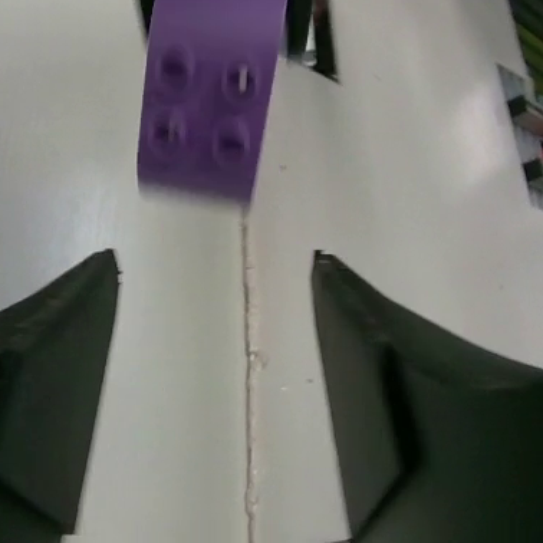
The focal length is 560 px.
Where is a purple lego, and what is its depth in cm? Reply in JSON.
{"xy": [214, 26], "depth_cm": 13.8}
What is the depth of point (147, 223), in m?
0.39
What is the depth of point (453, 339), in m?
0.09
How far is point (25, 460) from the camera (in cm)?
8.7
